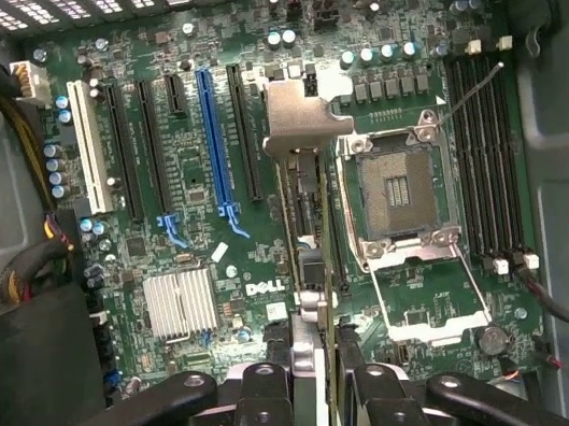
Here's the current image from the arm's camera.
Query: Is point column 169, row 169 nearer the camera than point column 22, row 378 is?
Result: No
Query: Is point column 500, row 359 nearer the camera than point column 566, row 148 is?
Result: No
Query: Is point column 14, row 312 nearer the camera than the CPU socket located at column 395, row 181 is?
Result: Yes
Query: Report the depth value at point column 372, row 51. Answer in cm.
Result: 28.1 cm
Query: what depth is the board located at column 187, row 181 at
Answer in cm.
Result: 28.7 cm
